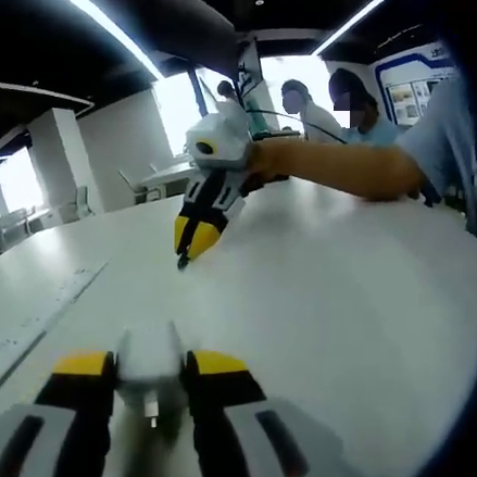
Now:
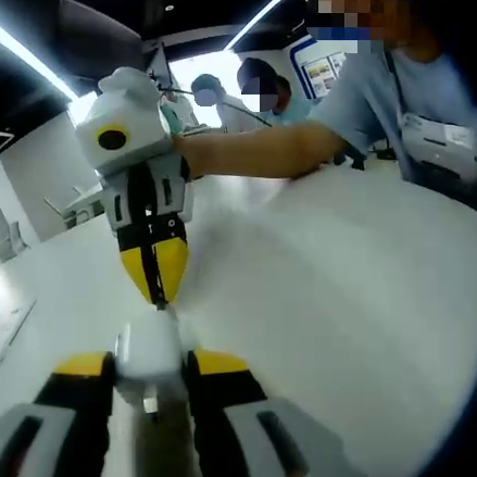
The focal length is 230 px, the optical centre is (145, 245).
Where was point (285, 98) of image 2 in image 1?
[372, 118]
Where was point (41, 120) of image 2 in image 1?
[124, 93]
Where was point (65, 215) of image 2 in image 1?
[136, 190]
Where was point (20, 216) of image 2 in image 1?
[89, 182]
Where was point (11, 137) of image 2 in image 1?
[91, 105]
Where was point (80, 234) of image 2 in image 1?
[157, 210]
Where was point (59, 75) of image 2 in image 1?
[147, 54]
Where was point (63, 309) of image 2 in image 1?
[137, 279]
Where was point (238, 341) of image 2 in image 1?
[318, 347]
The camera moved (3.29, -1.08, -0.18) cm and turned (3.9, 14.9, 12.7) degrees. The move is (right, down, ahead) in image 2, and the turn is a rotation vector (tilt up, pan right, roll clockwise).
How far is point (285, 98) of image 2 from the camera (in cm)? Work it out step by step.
In image 1: (372, 118)
Lens distortion: too large to triangulate
Depth by eye: about 70.7 cm
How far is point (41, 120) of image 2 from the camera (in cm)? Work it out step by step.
In image 1: (124, 93)
Lens distortion: too large to triangulate
Depth by eye: about 402.9 cm
